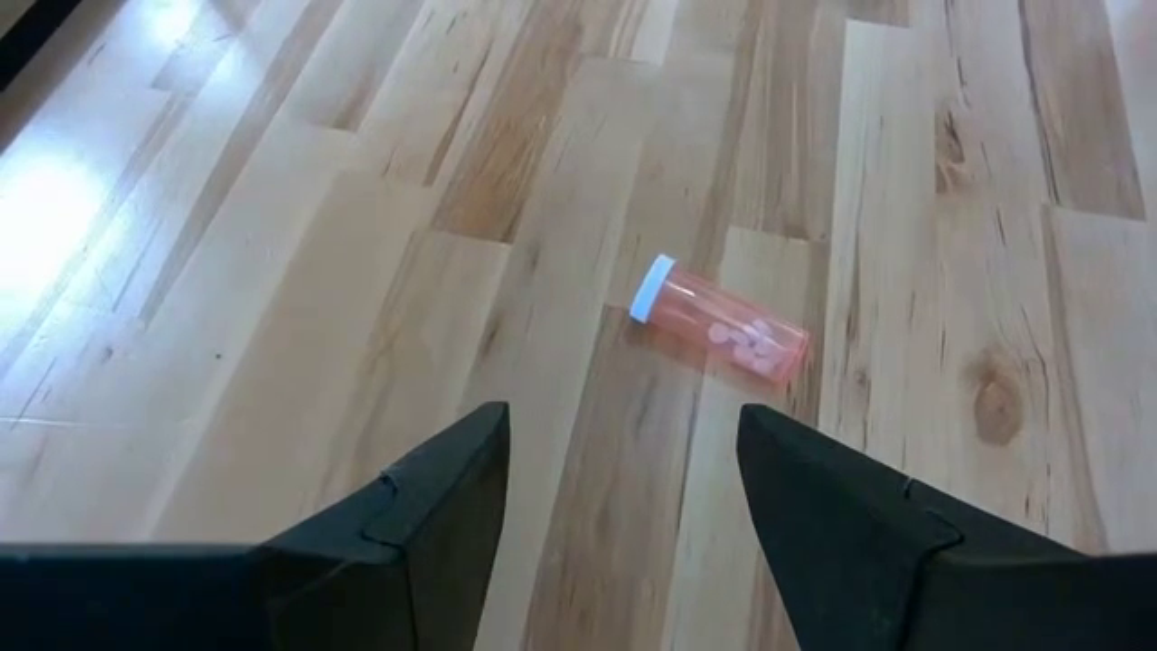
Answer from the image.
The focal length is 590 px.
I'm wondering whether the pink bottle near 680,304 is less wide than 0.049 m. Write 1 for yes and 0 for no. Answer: 1
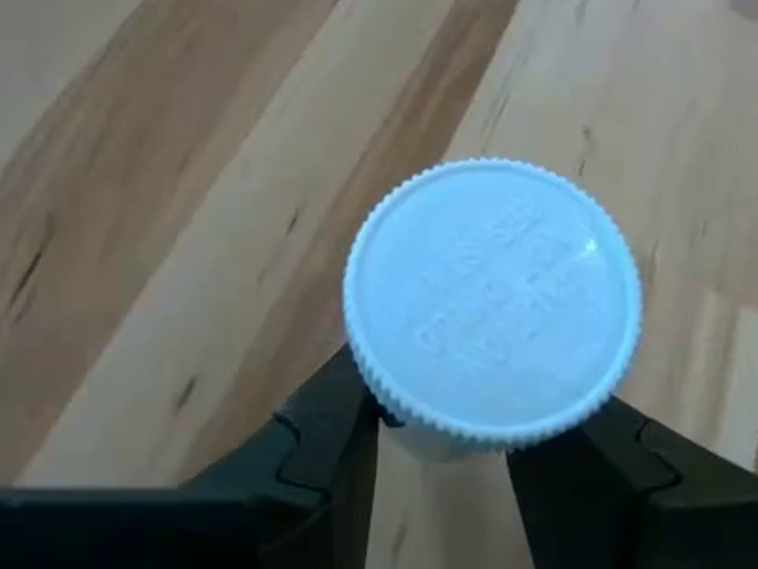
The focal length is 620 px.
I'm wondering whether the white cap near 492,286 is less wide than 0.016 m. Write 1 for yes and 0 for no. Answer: 0
